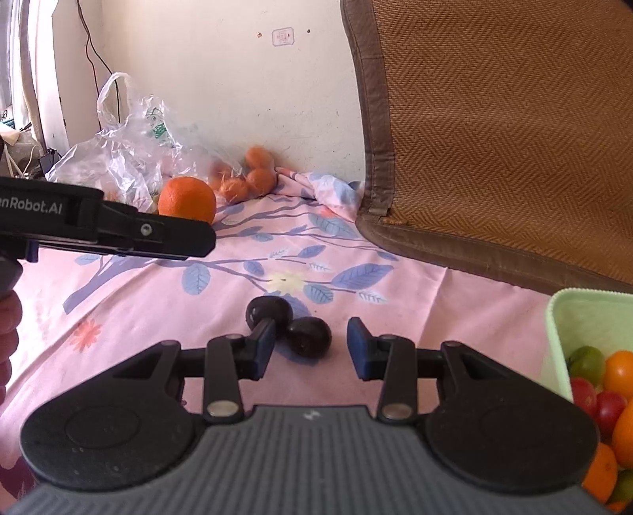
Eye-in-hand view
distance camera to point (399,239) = 265 mm
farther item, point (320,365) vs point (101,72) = point (101,72)
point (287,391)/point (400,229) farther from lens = point (400,229)
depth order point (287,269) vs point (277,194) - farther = point (277,194)
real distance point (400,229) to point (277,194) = 194 mm
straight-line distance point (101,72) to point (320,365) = 825 mm
